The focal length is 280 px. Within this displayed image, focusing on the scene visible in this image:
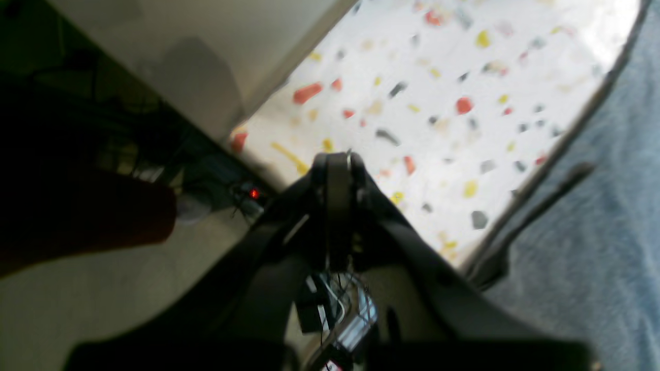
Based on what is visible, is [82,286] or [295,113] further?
[82,286]

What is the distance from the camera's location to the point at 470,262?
0.666 ft

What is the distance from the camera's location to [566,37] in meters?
0.206

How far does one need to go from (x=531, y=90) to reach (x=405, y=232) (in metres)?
0.196

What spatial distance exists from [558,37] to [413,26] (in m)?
0.112

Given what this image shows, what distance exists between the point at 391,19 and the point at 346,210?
163mm

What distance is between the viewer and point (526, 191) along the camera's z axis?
20.5 cm

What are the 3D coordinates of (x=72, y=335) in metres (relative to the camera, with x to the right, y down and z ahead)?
(-0.875, 0.492, 0.916)

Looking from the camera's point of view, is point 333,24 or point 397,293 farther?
point 333,24

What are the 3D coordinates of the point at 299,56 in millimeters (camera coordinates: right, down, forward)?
(-25, -90, 192)

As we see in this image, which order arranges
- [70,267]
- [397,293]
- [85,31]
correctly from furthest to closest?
[70,267]
[85,31]
[397,293]

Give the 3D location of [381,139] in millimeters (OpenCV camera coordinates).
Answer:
(33, -34, 198)

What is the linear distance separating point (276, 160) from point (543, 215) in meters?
0.197

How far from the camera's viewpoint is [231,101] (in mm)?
189

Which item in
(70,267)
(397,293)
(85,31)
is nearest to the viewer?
(397,293)

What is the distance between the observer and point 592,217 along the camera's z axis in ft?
0.682

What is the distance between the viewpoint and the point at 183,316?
0.054m

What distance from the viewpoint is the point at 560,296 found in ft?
0.682

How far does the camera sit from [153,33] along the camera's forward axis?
0.609ft

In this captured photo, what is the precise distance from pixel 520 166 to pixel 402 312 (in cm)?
18.4

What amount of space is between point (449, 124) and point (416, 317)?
0.170 metres

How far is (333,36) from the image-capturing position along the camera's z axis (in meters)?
0.184

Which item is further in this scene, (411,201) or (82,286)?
(82,286)
